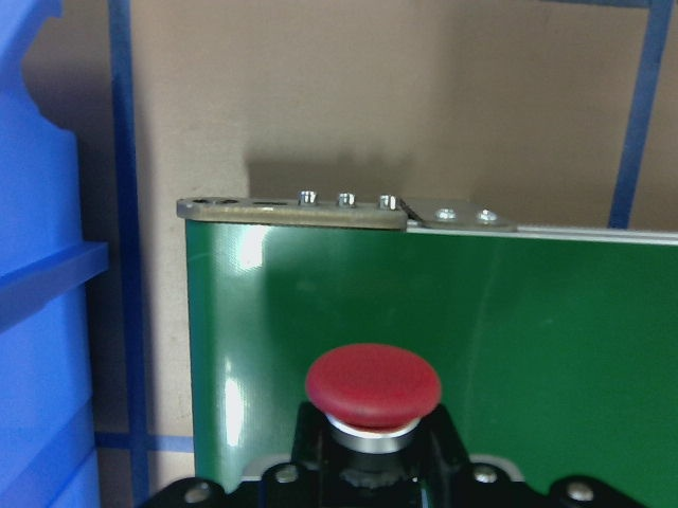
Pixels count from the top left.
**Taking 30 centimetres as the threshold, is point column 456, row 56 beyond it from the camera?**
No

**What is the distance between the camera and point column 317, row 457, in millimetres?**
~124 millimetres

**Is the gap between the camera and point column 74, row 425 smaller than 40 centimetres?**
Yes

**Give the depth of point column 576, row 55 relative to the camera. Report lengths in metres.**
~0.222 metres

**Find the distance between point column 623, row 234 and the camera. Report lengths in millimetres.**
~177 millimetres

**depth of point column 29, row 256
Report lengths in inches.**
~7.6 inches

